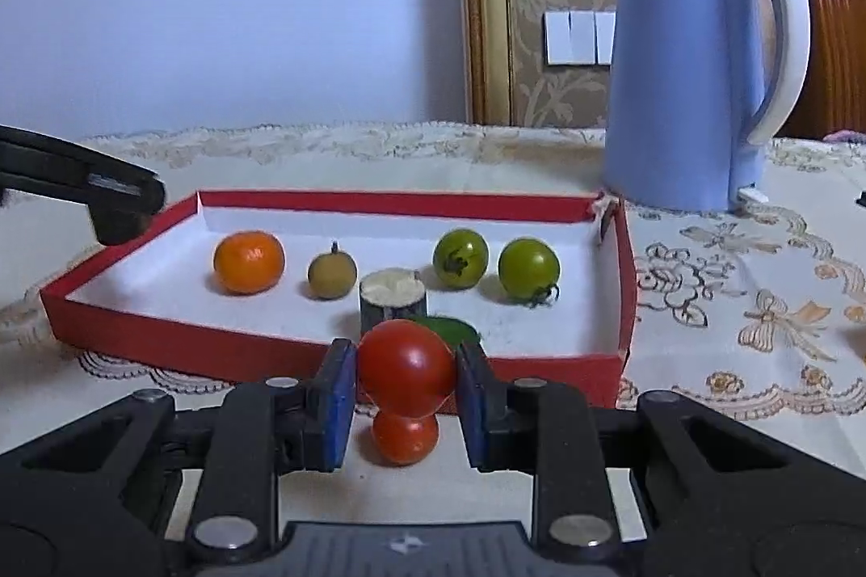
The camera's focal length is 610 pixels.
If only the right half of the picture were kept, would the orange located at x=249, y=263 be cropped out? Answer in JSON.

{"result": "yes"}

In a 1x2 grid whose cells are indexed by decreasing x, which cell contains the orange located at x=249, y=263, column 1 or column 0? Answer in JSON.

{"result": "column 1"}

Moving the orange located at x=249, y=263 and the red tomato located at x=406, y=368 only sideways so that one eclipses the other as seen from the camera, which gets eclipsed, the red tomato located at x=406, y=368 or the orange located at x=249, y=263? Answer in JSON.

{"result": "the orange"}

